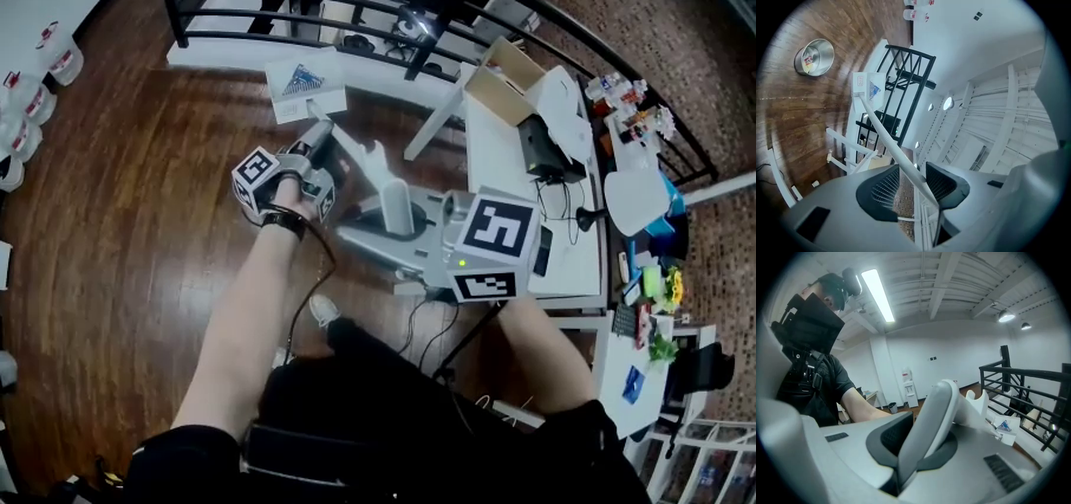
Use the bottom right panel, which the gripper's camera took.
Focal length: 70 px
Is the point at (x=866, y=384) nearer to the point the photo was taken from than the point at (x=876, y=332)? nope
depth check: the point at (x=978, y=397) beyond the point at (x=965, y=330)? nope
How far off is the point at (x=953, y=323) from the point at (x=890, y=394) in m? approximately 3.39 metres
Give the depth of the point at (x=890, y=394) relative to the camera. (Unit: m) approximately 2.40 metres
